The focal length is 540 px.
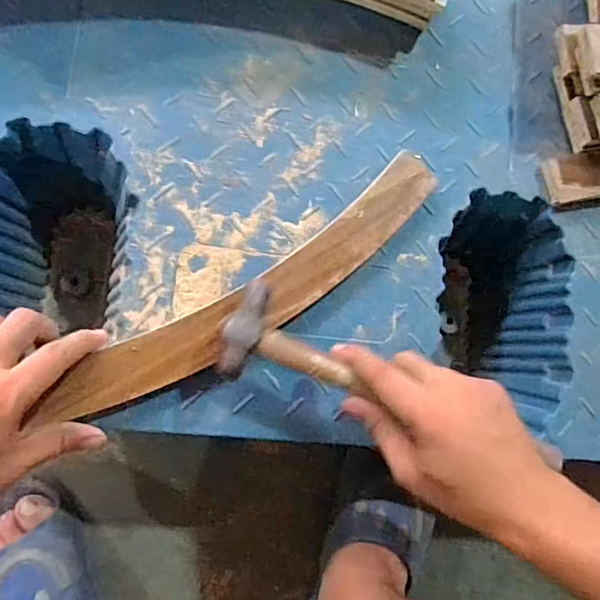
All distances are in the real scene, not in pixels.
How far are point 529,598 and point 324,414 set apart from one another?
377 millimetres

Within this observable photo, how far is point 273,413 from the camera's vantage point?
457 millimetres

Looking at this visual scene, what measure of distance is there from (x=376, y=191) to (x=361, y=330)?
12.4 centimetres

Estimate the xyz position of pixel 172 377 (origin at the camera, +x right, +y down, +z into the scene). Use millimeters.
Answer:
(-104, 62, 435)

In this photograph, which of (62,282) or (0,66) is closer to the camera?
(0,66)

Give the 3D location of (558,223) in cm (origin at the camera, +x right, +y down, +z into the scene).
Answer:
(25.3, -7.5, 52.6)

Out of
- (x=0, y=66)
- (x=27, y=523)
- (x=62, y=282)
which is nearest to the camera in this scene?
(x=0, y=66)

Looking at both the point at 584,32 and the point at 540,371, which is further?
the point at 540,371

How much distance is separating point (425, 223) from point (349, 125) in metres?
0.114

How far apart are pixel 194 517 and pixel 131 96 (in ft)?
1.386

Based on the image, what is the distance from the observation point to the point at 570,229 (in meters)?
0.528

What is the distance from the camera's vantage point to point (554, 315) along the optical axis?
0.533m

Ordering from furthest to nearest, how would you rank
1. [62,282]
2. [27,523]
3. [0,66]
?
1. [62,282]
2. [27,523]
3. [0,66]

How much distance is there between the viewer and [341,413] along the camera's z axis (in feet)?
1.512

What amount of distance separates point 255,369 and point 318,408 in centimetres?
6.4

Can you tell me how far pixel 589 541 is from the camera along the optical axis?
0.331 meters

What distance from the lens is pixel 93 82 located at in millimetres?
470

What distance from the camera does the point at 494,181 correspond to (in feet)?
1.691

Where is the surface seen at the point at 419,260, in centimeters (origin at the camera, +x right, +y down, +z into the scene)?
(10.9, -3.6, 49.1)

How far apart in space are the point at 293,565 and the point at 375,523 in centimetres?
11.1

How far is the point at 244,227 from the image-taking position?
469 mm

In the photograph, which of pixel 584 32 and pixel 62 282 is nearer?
pixel 584 32

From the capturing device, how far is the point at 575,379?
0.509 metres
